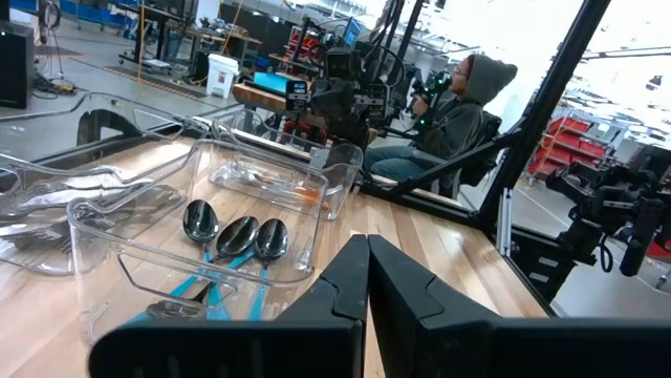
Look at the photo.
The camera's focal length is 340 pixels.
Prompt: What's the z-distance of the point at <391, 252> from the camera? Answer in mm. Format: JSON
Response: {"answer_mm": 90}

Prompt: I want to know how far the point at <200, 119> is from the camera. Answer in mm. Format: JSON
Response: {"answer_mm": 832}

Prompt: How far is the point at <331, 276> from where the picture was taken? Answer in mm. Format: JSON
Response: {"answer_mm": 75}

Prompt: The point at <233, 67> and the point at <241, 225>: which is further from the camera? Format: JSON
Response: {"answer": "point at <233, 67>"}

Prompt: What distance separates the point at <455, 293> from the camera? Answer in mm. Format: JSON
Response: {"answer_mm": 67}

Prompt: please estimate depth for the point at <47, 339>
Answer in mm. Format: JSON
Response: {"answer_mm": 244}

